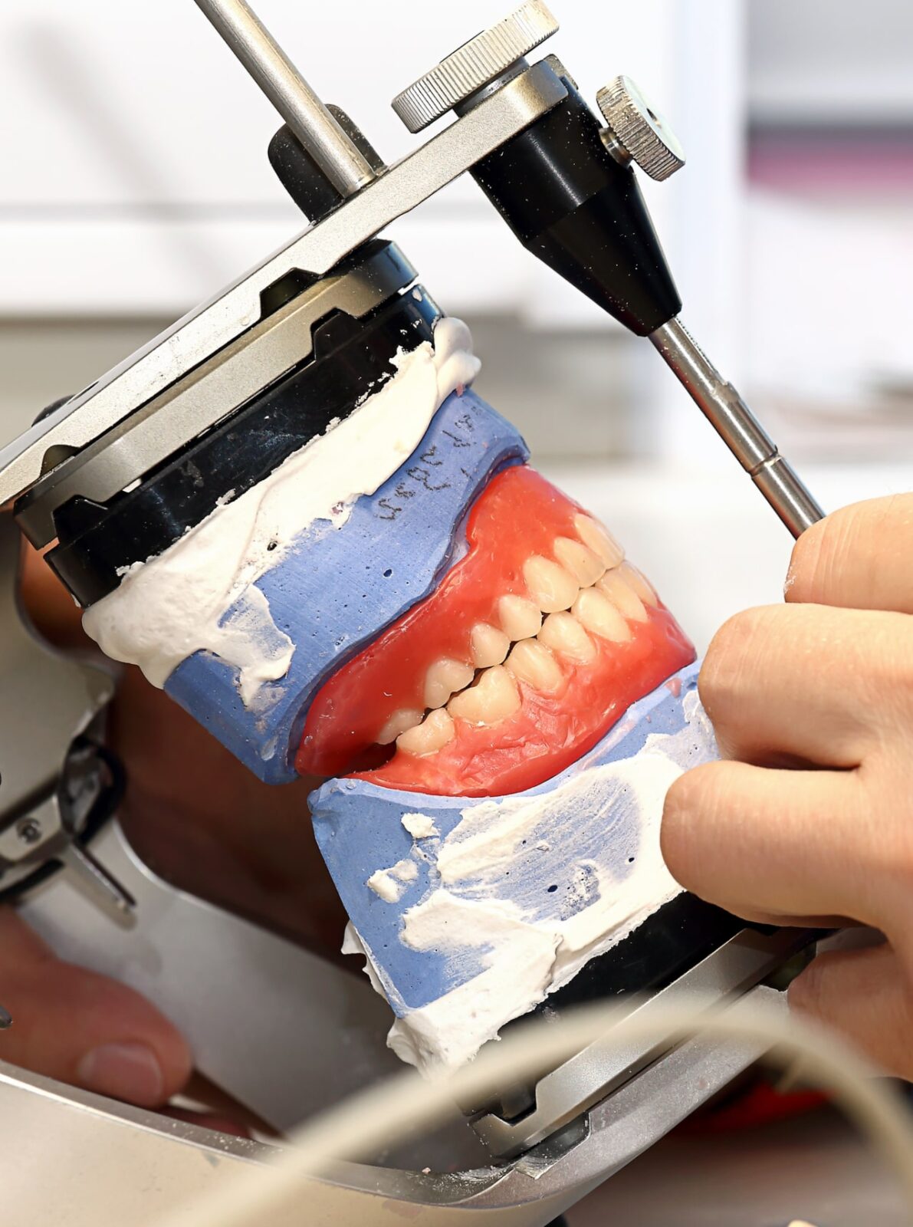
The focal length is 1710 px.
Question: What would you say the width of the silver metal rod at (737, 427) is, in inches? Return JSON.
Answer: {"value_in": 0.2}

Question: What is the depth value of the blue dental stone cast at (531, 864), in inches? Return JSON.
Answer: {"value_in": 9.5}

